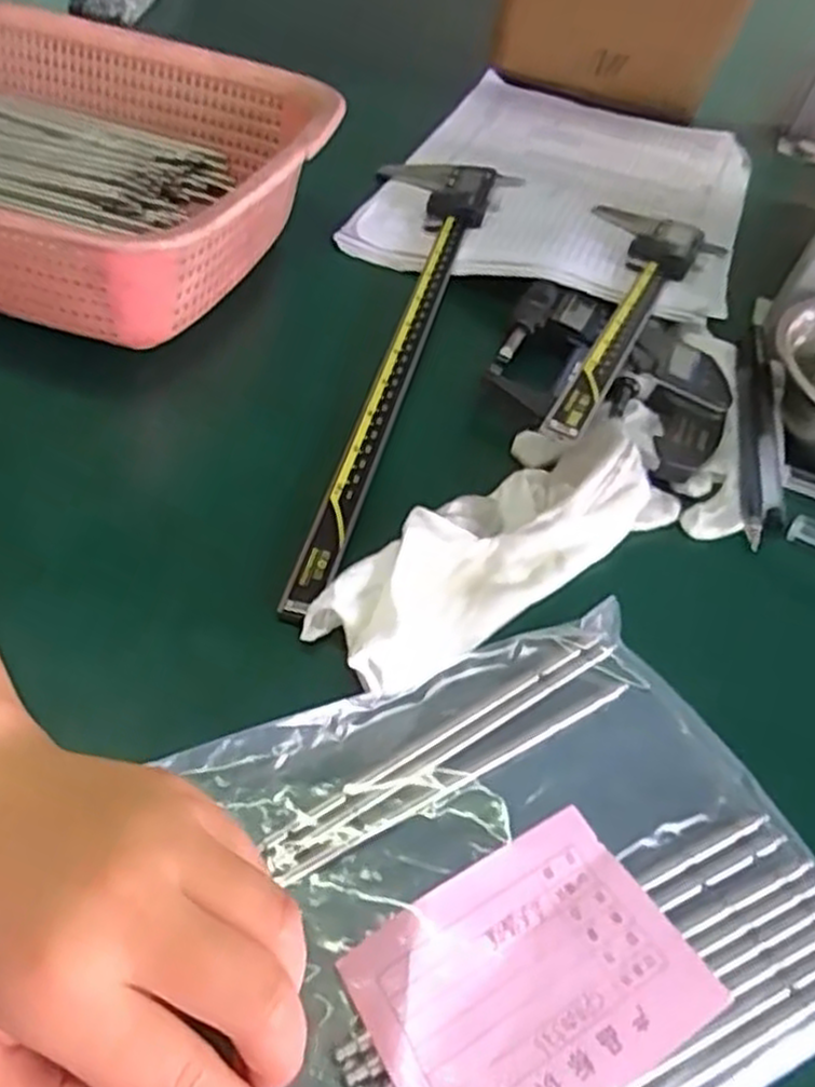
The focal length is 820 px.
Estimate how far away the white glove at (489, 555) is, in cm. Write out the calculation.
Endpoints: (307, 641), (652, 416)
True size: about 16.6 cm
Size in pixels = sqrt((652 - 307)^2 + (641 - 416)^2) = 412 px
Depth = focal length * true size / size in pixels = 820 * 16.6 / 412 = 33.0 cm
